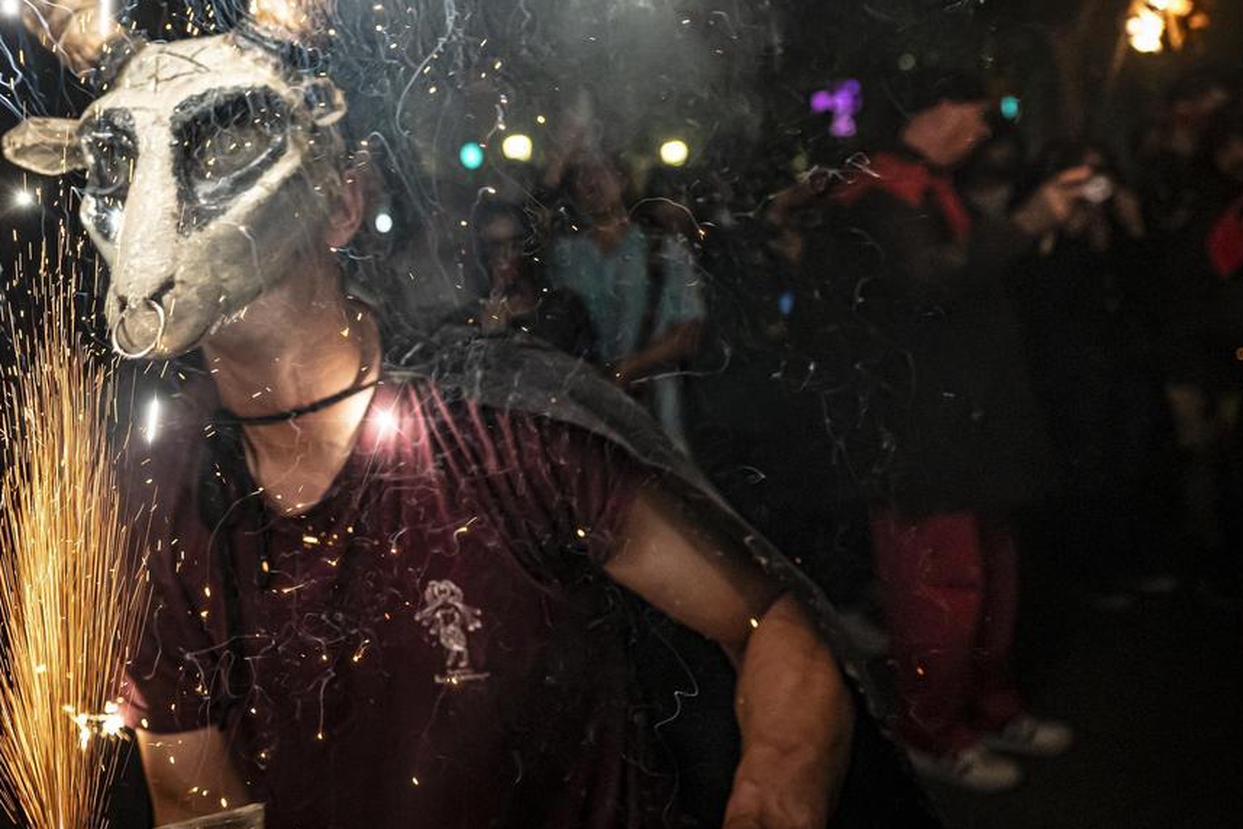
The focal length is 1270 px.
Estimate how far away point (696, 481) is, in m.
3.010
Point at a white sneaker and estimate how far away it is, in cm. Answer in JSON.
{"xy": [967, 768], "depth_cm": 302.0}
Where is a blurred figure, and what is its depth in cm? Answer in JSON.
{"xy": [948, 434], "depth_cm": 303.5}
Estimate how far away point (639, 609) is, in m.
3.010
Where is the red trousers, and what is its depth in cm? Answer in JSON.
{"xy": [948, 625], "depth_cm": 302.7}
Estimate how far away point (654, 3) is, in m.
3.082
